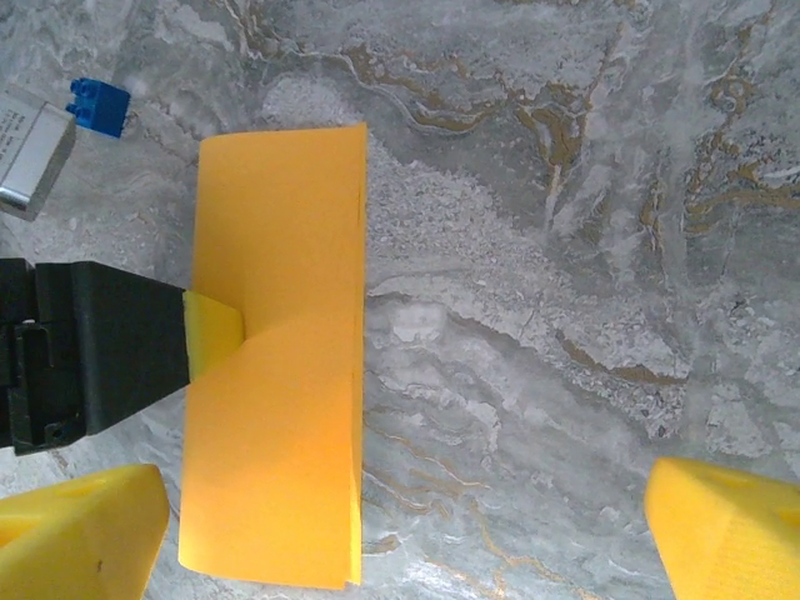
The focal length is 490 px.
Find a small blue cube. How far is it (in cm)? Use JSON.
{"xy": [98, 106], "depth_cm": 31.5}
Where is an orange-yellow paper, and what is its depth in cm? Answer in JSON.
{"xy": [270, 494], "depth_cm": 22.3}
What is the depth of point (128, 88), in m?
0.330
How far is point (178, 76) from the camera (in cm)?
29.7
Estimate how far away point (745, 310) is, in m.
0.136
